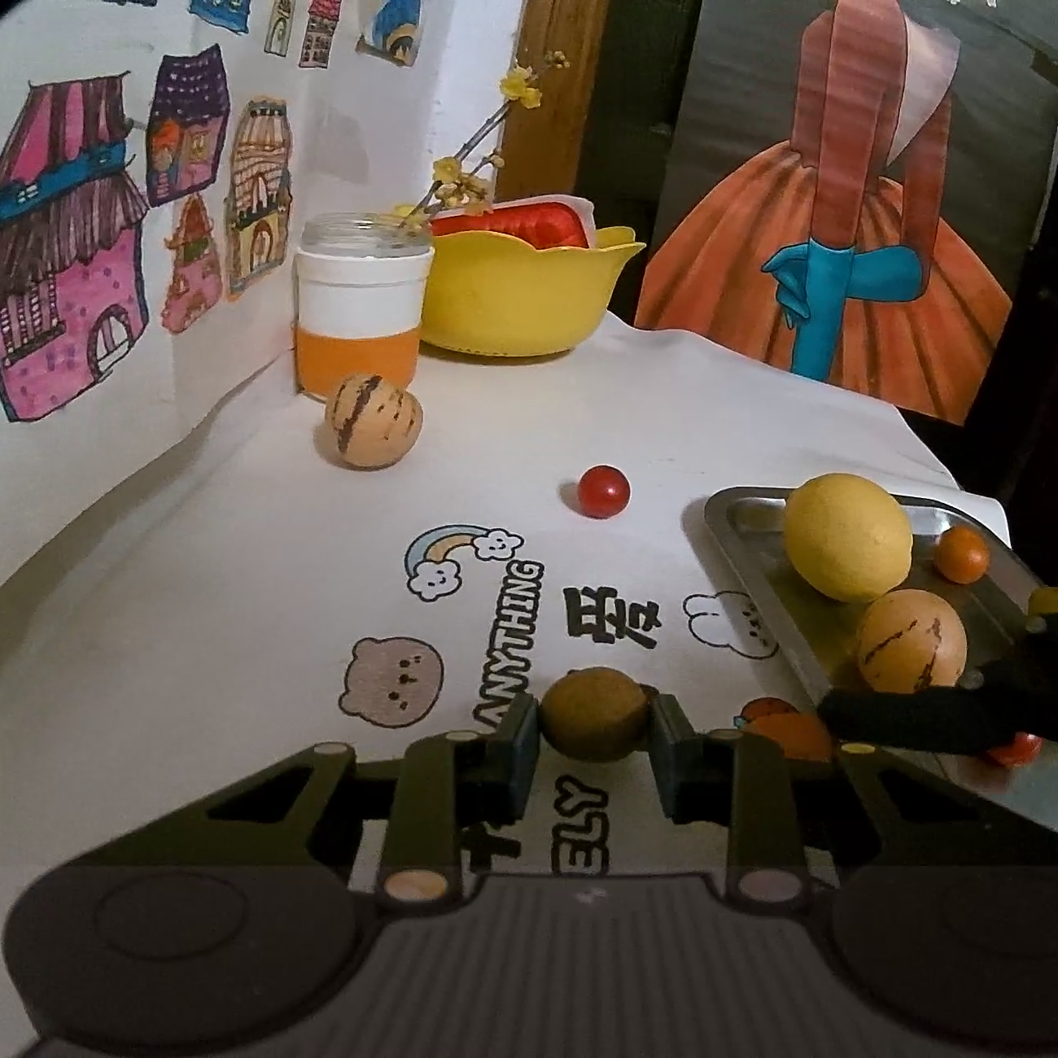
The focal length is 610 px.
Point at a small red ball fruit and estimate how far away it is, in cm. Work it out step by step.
Pixel: (604, 490)
Opposite edges: (576, 492), (631, 492)
Size in pixels = 631 - 576 = 55 px
Real size: about 2.5 cm
Depth = focal length * real size / size in pixels = 610 * 2.5 / 55 = 27.7 cm
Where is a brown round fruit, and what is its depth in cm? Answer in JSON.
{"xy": [592, 713], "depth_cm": 15.0}
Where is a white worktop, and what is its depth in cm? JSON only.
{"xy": [180, 584], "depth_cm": 19.2}
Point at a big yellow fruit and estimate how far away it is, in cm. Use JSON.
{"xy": [850, 537], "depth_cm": 23.3}
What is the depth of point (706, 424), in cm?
40.1
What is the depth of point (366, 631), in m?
0.20
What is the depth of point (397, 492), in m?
0.27
